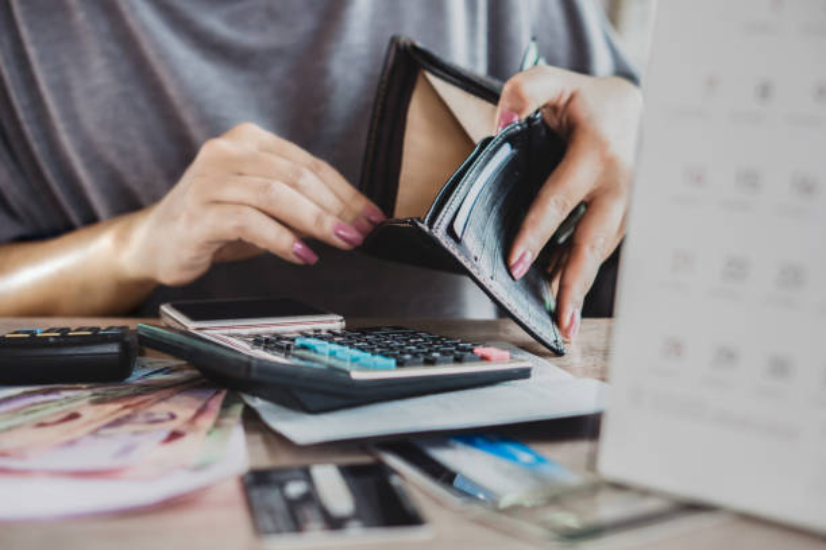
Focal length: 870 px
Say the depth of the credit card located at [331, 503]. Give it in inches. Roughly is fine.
13 inches, roughly.
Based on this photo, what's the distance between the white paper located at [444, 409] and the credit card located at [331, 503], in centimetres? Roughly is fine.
I'd say 10 centimetres.
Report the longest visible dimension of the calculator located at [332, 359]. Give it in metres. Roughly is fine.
I'd put the calculator located at [332, 359] at 0.19 metres.
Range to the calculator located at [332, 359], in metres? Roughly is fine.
Roughly 0.42 metres from the viewpoint.
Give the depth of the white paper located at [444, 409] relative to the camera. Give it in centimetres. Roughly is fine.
The camera is 40 centimetres from the white paper located at [444, 409].
